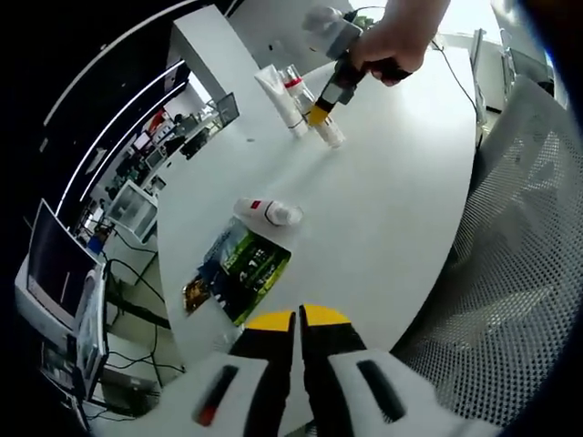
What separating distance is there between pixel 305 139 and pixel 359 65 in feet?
0.776

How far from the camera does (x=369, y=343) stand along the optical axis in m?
0.133

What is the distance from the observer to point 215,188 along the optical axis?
47.2 cm

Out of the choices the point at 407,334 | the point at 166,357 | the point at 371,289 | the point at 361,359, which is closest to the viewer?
the point at 361,359

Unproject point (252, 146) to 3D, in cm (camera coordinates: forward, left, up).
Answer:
(53.6, 12.7, 21.7)

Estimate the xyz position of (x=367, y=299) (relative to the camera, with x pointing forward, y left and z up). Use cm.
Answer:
(16.0, -6.8, -7.5)

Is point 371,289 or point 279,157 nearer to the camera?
point 371,289

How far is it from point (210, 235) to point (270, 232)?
0.473 ft

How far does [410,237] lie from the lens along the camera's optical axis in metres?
0.174

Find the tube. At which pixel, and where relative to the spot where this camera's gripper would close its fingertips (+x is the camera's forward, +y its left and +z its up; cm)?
[278, 96], offset (21.5, 3.2, 30.4)

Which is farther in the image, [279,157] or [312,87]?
[312,87]

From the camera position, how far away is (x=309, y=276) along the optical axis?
0.204 m

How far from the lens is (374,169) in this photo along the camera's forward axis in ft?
0.834

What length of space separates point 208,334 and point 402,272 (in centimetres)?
25.1

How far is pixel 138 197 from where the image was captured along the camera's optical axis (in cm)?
133.1

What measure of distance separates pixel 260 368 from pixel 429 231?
0.195 metres

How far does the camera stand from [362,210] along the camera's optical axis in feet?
0.734

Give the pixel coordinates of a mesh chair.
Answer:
[511, 273]

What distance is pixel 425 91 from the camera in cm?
33.7
